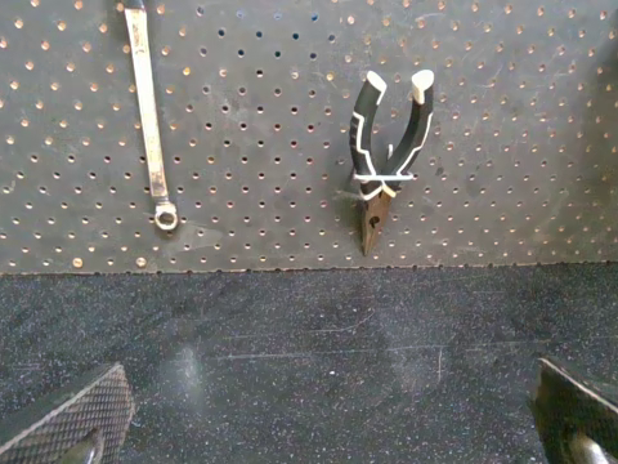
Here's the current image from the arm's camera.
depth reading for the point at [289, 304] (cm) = 34.0
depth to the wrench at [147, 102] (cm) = 30.1
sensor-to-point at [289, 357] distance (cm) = 29.3
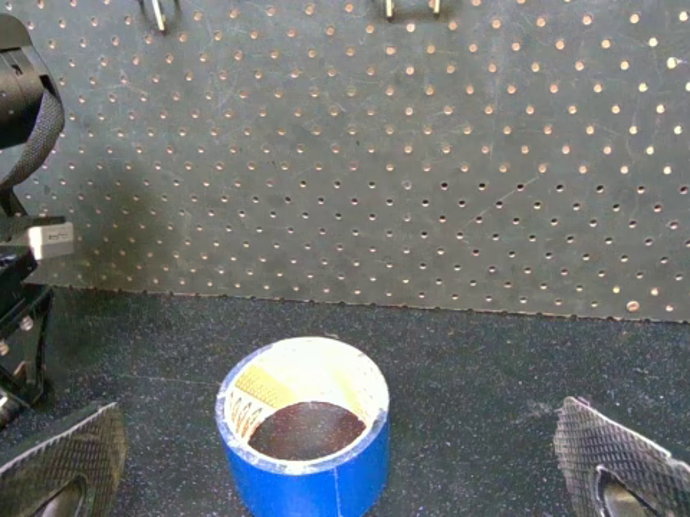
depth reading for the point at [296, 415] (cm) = 29.4
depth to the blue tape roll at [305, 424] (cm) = 28.8
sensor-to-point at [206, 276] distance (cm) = 40.7
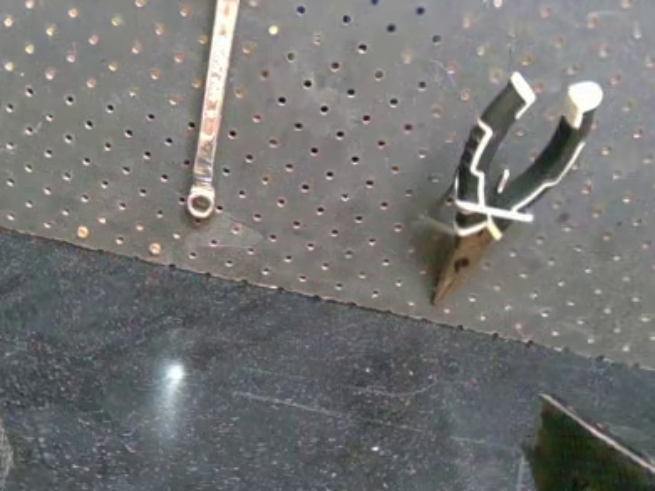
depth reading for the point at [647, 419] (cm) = 36.9
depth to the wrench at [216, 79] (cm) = 30.8
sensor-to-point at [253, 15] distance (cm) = 30.0
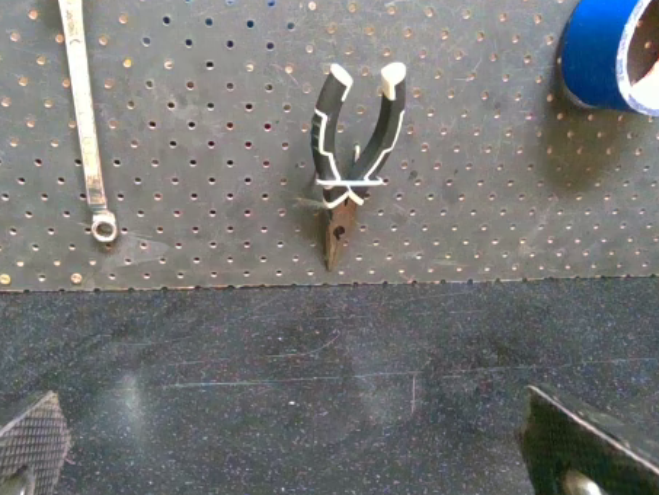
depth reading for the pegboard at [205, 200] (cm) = 33.8
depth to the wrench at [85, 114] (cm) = 28.7
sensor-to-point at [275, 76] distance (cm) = 30.9
